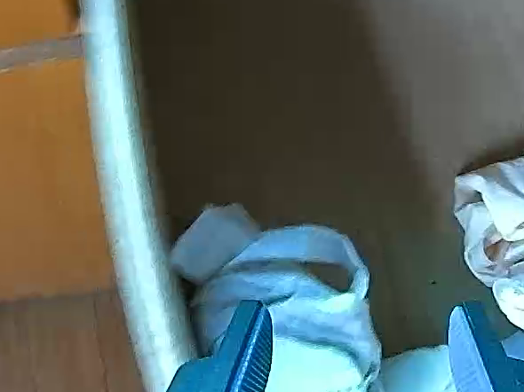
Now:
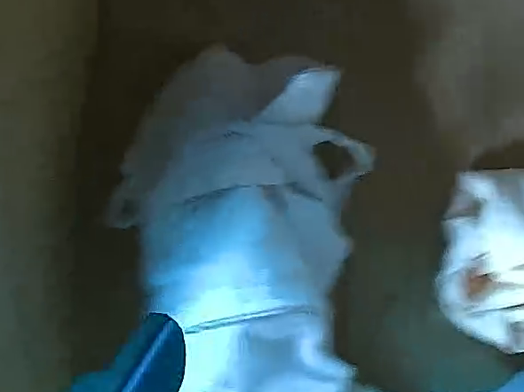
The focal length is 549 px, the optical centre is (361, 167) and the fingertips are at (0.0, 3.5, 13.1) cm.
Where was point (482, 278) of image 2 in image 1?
[496, 243]
